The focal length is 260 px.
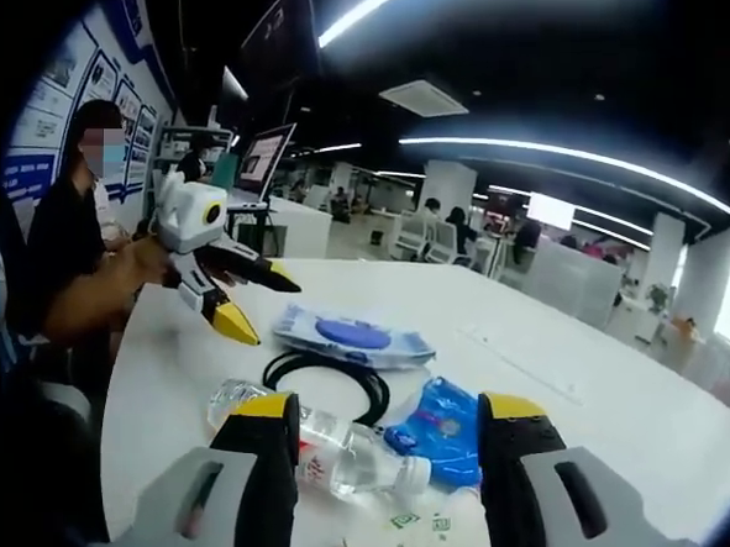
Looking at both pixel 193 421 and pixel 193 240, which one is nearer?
pixel 193 421

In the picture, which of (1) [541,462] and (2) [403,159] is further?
(2) [403,159]

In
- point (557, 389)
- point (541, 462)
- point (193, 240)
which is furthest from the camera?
point (557, 389)

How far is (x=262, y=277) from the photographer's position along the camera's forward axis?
0.29m

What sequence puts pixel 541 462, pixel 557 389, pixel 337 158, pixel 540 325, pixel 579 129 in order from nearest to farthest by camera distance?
pixel 541 462 < pixel 557 389 < pixel 540 325 < pixel 579 129 < pixel 337 158

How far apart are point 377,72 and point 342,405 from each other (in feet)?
12.22

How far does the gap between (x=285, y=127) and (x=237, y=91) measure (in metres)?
1.00

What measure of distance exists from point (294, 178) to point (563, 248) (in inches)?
213.51

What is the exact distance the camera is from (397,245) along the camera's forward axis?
146.78 inches

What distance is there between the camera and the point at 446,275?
91.3 cm

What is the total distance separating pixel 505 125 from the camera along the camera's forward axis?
3.02 metres

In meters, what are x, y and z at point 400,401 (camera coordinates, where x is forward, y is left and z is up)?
(0.272, -0.039, -0.146)

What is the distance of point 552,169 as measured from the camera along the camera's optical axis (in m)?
3.60

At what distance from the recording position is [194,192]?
0.708 feet

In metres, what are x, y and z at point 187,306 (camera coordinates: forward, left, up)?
(0.356, 0.293, -0.052)

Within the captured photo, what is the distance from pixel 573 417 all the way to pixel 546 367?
149 millimetres

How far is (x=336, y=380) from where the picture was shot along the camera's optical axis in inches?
11.30

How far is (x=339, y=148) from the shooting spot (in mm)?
5256

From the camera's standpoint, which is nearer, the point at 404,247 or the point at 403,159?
the point at 404,247

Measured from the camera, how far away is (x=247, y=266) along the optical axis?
0.28 meters

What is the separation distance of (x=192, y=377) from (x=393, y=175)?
17.880 ft

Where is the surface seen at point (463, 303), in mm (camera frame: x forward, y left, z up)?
(653, -259, -78)

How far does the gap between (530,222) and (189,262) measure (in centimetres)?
283.9
